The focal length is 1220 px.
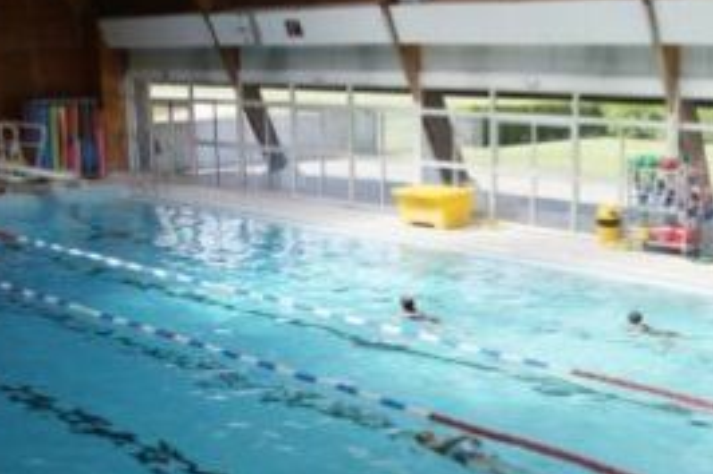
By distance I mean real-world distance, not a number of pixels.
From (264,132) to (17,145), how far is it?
465 cm

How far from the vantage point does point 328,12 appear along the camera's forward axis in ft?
66.4

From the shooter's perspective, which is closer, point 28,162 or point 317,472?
point 317,472

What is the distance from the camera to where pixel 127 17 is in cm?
2545

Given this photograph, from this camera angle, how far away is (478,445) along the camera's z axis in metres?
9.44

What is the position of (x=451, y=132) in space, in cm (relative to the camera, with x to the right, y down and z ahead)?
(162, -175, 2073)

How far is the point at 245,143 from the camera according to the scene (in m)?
24.8

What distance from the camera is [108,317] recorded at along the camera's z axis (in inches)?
561

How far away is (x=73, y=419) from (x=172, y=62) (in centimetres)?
1591

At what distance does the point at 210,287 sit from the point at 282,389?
4691 millimetres

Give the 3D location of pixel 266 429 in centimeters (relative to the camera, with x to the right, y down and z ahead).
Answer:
(-73, 160, 1022)

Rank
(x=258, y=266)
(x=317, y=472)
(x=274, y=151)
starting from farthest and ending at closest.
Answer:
(x=274, y=151) > (x=258, y=266) > (x=317, y=472)

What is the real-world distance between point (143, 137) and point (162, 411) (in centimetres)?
1701

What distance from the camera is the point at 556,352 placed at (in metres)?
12.1

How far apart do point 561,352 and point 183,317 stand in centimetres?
449

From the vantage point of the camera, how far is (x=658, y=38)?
1544cm

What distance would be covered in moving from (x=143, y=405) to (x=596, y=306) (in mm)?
5487

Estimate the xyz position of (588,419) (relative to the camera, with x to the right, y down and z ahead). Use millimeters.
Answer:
(1943, 1532, 10067)

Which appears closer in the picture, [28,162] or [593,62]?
[593,62]

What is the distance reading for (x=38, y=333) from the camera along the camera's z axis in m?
13.7

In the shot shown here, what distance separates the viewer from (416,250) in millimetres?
17591

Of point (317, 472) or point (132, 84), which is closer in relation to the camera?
point (317, 472)

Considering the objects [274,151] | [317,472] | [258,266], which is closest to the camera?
[317,472]
